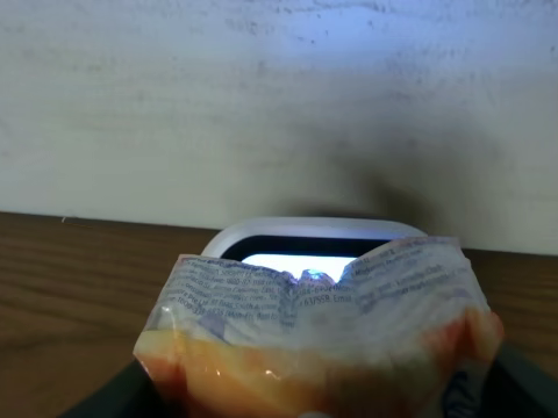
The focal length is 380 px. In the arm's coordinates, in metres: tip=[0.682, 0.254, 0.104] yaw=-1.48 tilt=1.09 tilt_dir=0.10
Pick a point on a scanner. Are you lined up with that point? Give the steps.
Scanner: at (292, 251)
Spot straight below the gripper: (317, 415)
Error right in the image ≈ -0.008 m
Error up in the image ≈ 0.038 m
Image right, in the arm's axes = (cos(yaw), sin(yaw)) = (cos(-1.48), sin(-1.48)) = (0.091, -0.996)
Image up, in the arm's axes = (-sin(yaw), cos(yaw)) = (0.996, 0.091)
Move = error right · image right + error up · image up = -0.008 · (0.091, -0.996) + 0.038 · (0.996, 0.091) = (0.037, 0.011) m
Target = tip + move = (0.682, 0.254) + (0.037, 0.011) = (0.719, 0.265) m
Distance to move = √(0.037² + 0.011²) = 0.039 m
Lined up (within 0.02 m)? 0.039 ≥ 0.02, so no
